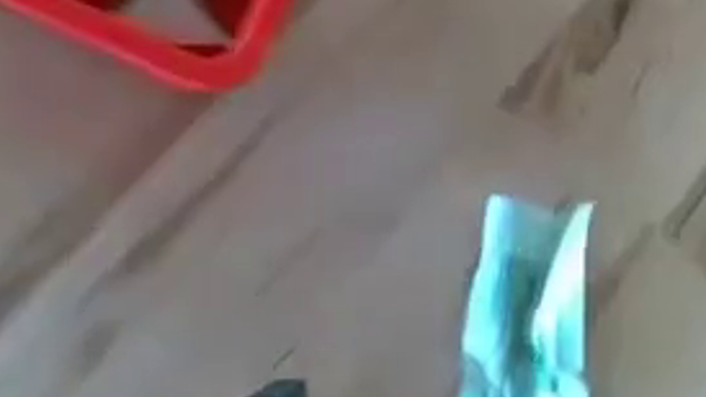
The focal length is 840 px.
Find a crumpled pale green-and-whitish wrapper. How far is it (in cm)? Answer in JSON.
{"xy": [526, 351], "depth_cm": 18.5}
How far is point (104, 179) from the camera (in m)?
0.172
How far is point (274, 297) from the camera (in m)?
0.177
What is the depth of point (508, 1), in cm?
19.6
